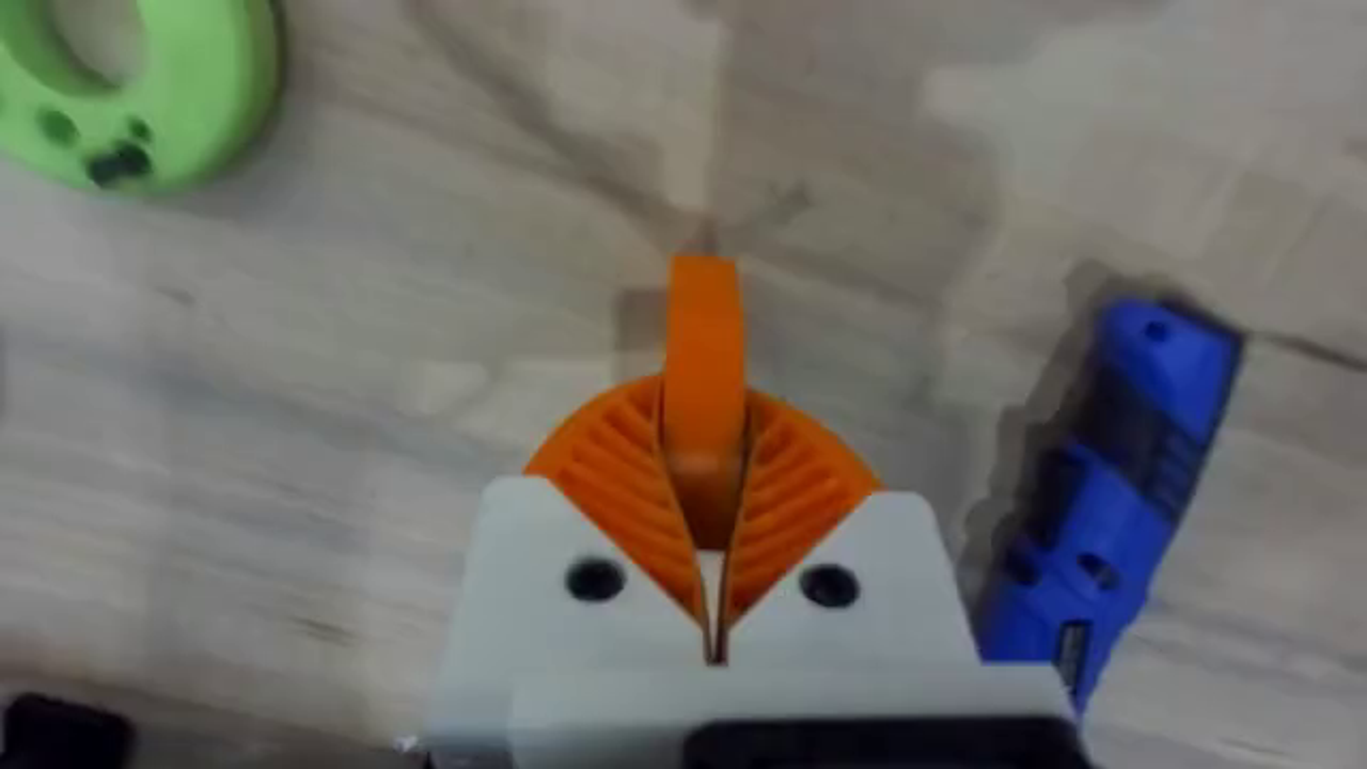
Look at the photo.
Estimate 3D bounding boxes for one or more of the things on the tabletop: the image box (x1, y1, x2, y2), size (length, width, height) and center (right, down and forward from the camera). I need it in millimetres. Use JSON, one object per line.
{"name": "blue plastic tool", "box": [976, 299, 1241, 713], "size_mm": [153, 47, 41], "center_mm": [151, 42, 289]}

